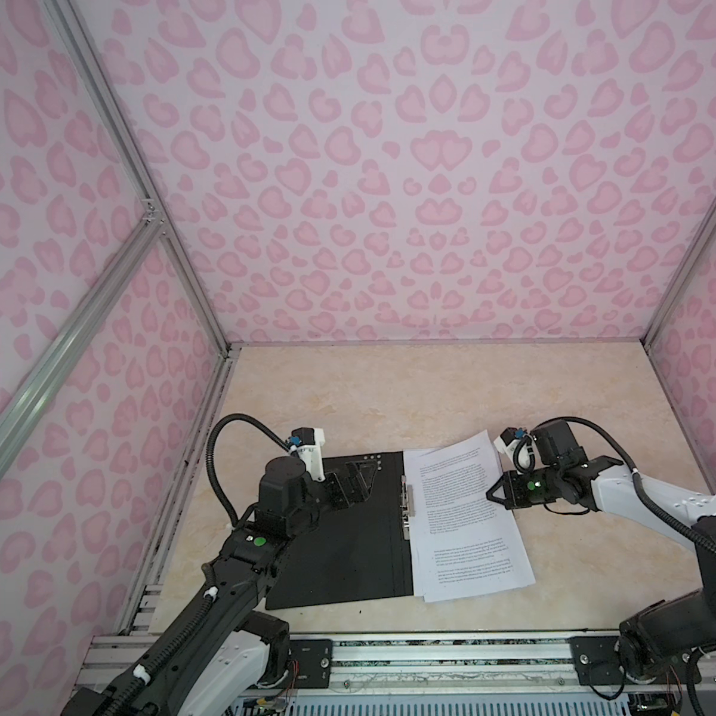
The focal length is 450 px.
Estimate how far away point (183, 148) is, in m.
0.876
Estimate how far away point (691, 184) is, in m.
0.935
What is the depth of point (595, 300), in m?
1.173
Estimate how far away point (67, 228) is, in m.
0.734
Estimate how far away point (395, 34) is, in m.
0.756
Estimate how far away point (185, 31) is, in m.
0.742
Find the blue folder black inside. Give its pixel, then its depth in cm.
(357, 551), 87.7 cm
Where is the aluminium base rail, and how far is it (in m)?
(515, 670), 0.745 m
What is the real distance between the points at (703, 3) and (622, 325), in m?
0.699
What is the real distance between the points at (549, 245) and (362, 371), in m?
0.556
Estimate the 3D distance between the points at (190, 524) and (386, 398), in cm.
50.5
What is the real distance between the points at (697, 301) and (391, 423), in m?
0.796
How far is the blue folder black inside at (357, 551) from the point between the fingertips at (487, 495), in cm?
27.8
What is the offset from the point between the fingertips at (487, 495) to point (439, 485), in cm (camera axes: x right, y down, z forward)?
-9.1, -0.3, 6.7
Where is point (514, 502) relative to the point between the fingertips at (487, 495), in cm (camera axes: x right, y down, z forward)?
3.0, -1.6, -10.8
